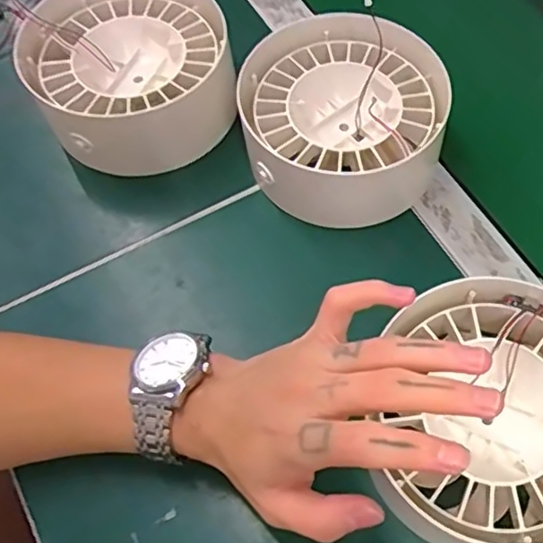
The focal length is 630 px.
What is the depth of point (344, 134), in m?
0.42
